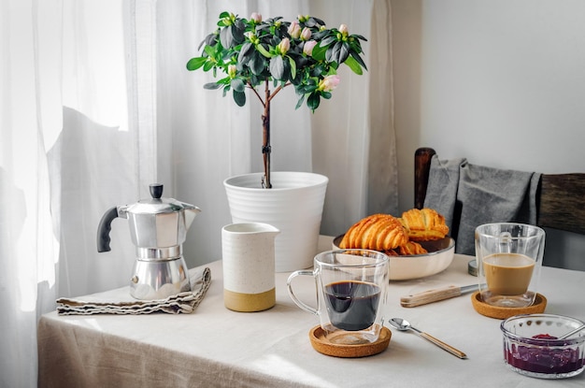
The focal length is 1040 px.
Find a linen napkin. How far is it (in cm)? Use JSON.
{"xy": [139, 305], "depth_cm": 146.9}
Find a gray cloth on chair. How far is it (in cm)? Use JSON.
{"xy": [479, 196], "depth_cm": 204.0}
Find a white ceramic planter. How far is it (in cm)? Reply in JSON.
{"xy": [282, 211], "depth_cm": 164.5}
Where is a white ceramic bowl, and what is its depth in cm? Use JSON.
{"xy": [419, 261], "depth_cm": 156.8}
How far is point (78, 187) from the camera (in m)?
1.585
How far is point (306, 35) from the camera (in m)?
1.604
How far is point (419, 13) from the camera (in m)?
2.244
